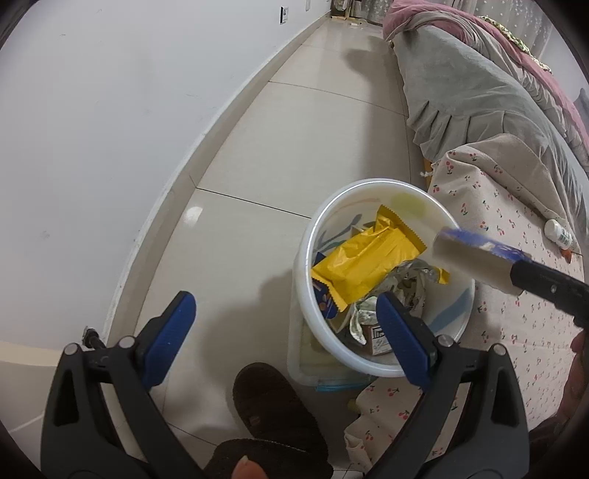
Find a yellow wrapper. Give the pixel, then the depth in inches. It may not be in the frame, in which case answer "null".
(364, 261), 8.6 in
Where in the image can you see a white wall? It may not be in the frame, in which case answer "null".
(110, 129)
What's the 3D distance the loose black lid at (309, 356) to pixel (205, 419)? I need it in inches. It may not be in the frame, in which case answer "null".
null
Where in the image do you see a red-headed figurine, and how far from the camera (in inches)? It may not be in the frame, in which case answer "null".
null
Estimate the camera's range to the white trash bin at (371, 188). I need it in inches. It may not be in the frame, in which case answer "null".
8.3 in
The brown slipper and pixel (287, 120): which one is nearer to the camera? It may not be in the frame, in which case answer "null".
the brown slipper
